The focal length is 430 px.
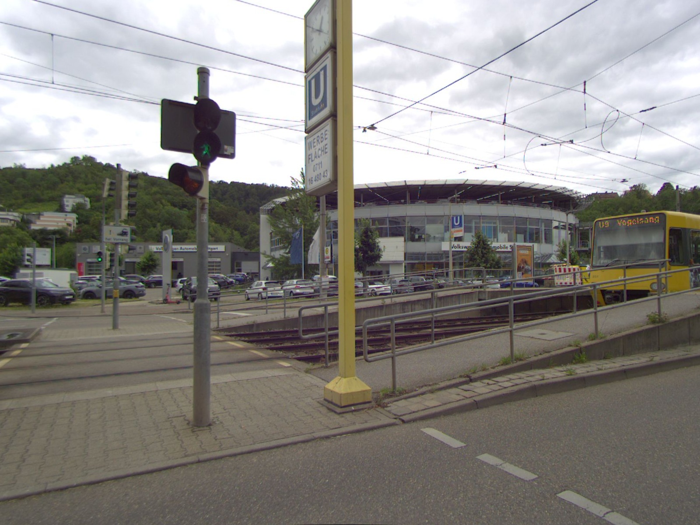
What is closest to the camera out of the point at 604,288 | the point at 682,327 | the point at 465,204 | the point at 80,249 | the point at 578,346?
the point at 578,346

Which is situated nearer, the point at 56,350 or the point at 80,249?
the point at 56,350

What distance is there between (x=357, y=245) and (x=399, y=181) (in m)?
23.9

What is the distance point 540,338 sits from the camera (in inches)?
288

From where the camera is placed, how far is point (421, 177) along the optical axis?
52497 millimetres

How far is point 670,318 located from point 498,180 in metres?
48.3

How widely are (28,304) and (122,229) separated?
637 inches

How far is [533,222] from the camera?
2240 inches

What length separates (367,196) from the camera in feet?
215

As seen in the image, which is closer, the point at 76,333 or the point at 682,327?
the point at 682,327

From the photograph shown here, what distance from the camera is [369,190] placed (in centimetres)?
6136

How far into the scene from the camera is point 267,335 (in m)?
10.6

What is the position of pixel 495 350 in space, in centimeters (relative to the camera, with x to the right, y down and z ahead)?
(227, 131, 672)

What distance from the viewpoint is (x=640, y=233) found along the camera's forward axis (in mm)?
14300

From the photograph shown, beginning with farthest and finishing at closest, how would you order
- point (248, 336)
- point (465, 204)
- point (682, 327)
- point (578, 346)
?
point (465, 204)
point (248, 336)
point (682, 327)
point (578, 346)

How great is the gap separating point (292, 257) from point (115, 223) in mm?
34776

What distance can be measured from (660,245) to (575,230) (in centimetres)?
5891

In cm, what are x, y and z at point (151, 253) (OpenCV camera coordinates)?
(-2989, -137, 6453)

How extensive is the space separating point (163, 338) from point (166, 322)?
3.72m

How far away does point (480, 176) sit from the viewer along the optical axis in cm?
5220

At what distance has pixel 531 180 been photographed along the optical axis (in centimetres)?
5494

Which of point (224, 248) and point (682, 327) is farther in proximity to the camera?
point (224, 248)

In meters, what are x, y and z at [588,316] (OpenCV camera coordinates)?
(4.89, 1.08, 8.88)
